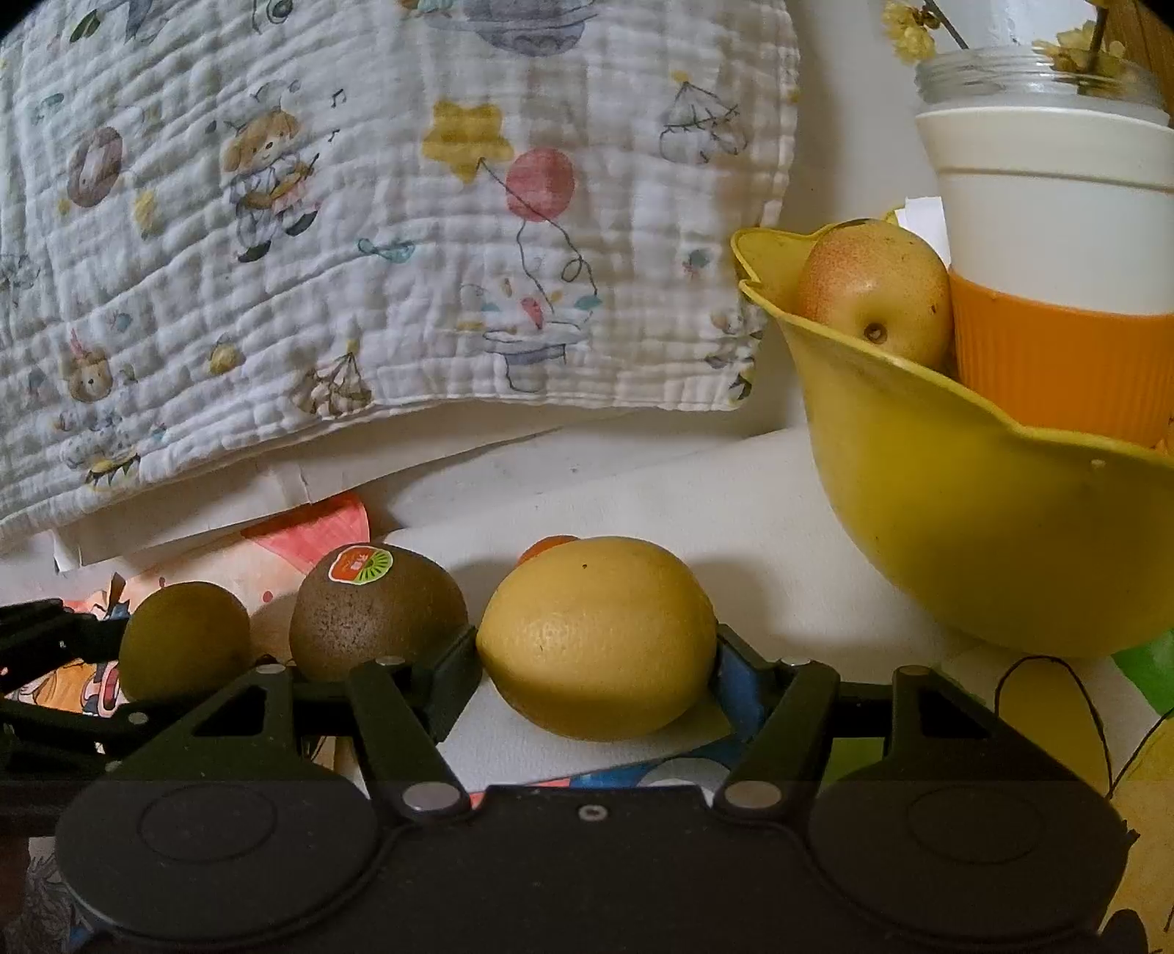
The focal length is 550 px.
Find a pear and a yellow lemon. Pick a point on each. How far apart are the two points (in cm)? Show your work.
Pear: at (874, 294), depth ≈ 13.6 cm
Yellow lemon: at (599, 635), depth ≈ 11.4 cm
Gap in the image plane ≈ 12.0 cm
Depth gap = 13.6 − 11.4 = 2.2 cm
Total distance = √(gap in the image plane² + depth gap²) = √(12.0² + 2.2²) = 12.2 cm
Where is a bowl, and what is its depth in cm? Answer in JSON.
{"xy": [954, 514], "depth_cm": 10.5}
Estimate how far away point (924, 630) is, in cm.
15.1
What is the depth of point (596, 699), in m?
0.113
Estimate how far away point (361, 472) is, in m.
0.232
